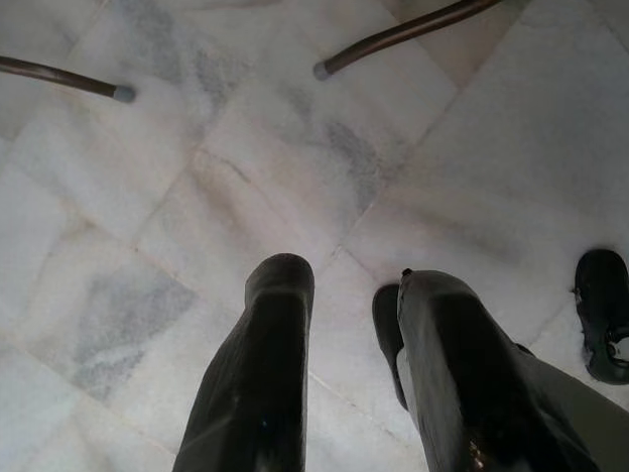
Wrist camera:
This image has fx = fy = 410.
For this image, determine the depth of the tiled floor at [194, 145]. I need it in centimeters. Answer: Its depth is about 67.9 centimeters.
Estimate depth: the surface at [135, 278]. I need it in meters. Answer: It's about 0.694 meters away.
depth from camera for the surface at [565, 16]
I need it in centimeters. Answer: Roughly 62.3 centimeters from the viewpoint.
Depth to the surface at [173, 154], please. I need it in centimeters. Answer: That's 68.2 centimeters.
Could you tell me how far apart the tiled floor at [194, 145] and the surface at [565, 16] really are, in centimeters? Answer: I get 61.7 centimeters.
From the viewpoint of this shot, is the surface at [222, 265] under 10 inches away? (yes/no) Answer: no
